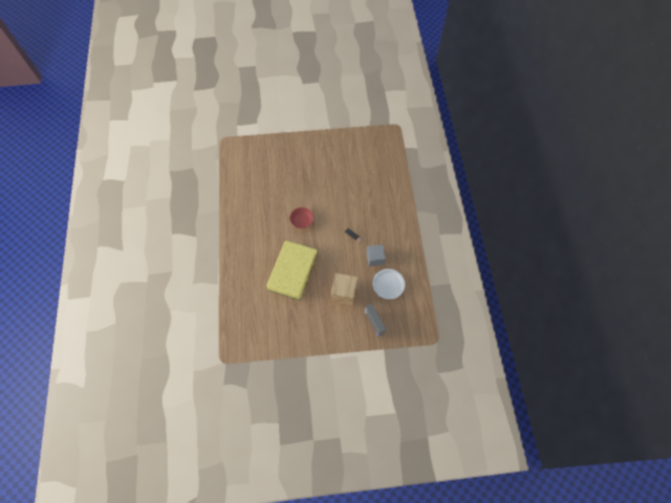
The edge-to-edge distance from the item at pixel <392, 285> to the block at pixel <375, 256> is 14mm.
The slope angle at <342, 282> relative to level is 0°.
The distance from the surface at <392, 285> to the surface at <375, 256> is 68mm.
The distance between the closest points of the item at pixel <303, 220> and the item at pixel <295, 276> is 38mm.
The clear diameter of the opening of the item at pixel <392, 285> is 58mm.
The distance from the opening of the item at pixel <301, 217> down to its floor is 12mm.
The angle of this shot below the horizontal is 65°.
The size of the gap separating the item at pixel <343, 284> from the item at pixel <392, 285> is 32mm.
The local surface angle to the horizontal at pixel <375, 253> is 0°.
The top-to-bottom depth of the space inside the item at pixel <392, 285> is 7mm.
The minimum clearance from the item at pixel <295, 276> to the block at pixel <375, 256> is 101mm.
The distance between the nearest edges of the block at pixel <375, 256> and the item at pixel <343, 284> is 47mm.
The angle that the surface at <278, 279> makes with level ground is 0°.
